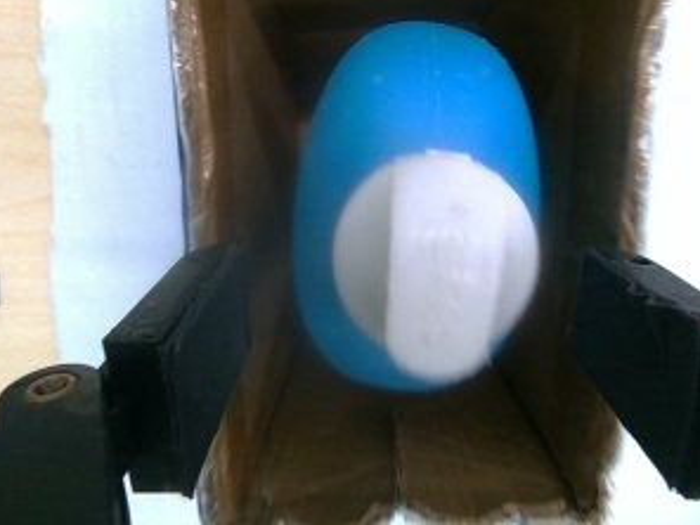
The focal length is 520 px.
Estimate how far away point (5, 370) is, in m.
0.31
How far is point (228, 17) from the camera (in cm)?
13.0
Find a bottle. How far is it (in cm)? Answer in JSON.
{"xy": [417, 204], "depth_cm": 7.8}
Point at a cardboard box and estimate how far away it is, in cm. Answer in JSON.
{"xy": [485, 450], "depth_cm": 13.8}
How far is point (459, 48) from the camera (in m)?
0.09
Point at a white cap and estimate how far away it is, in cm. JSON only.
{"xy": [433, 249], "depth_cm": 7.7}
